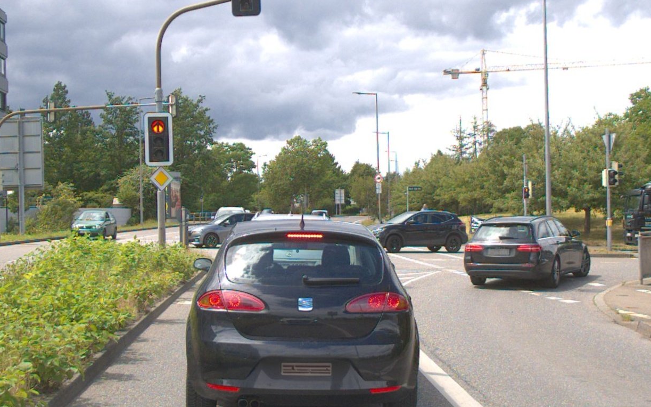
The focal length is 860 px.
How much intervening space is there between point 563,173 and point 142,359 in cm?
4271

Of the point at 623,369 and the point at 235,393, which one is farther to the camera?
the point at 623,369

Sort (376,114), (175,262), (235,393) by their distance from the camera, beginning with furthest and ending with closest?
(376,114), (175,262), (235,393)

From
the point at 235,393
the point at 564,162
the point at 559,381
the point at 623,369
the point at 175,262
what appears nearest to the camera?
the point at 235,393

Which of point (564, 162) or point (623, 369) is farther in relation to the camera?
point (564, 162)

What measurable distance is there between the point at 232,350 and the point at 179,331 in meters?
5.36

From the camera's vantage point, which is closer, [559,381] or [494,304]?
[559,381]

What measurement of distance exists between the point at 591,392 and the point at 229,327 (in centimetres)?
357

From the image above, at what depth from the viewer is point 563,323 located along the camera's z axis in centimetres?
1243

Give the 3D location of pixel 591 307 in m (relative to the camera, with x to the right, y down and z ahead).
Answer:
(4.43, 1.65, 14.55)

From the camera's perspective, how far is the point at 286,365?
5.87 metres

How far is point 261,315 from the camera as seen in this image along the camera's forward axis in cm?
589

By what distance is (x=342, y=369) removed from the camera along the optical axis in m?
5.86

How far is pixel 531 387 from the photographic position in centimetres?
787

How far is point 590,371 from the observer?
8.72 m

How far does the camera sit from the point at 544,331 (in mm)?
11536

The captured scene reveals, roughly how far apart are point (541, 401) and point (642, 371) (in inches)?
82.2

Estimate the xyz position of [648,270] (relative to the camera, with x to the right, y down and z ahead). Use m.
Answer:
(6.77, 1.36, 18.43)

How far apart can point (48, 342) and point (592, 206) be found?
4934 centimetres

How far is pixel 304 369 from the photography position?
578 cm

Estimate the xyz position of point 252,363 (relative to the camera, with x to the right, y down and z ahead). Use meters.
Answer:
(-0.49, 1.03, 5.77)

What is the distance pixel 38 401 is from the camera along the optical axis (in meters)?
5.23

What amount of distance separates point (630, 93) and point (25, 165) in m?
47.2
